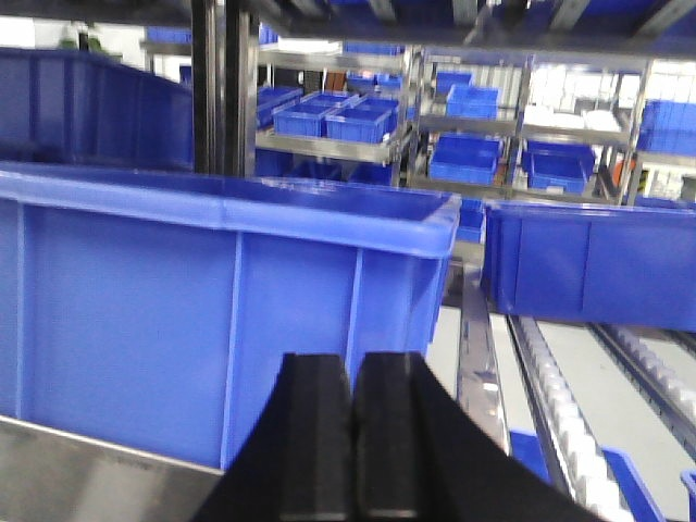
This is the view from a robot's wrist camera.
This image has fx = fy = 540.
Who's farther from the camera here, pixel (95, 87) or pixel (224, 272)?

pixel (95, 87)

Who's farther from the camera here, pixel (541, 45) or the blue bin at (219, 315)?

pixel (541, 45)

Who's farther from the camera here, pixel (109, 345) or pixel (25, 95)?

pixel (25, 95)

Say the depth of pixel (84, 398). Measure in metres.

0.338

Give me the depth of pixel (45, 378). Measure in metres.

0.344

